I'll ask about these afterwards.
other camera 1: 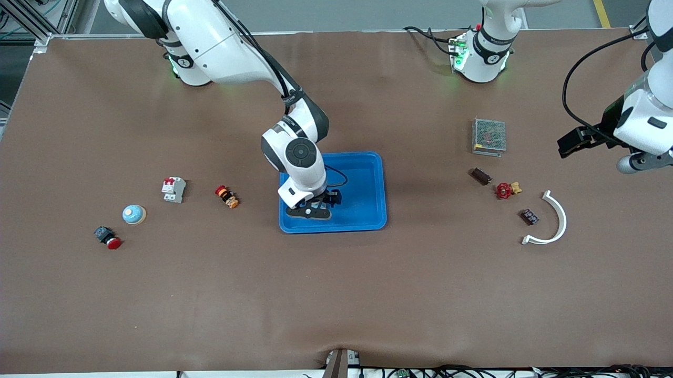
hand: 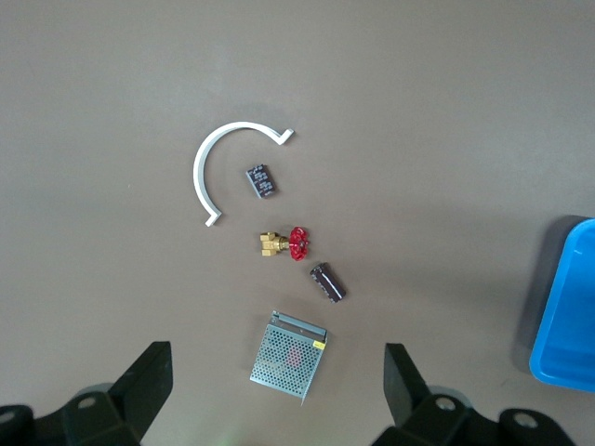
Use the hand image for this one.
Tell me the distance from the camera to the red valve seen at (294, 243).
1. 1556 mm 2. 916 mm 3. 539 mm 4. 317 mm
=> 3.
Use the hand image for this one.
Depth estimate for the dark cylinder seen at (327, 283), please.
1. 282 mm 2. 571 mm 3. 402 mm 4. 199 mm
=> 2.
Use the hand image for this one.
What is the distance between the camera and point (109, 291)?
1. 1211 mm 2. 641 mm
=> 2.
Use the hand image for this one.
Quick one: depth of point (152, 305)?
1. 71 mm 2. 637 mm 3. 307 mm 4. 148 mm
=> 2.
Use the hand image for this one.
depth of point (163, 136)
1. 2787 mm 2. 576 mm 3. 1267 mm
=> 2.
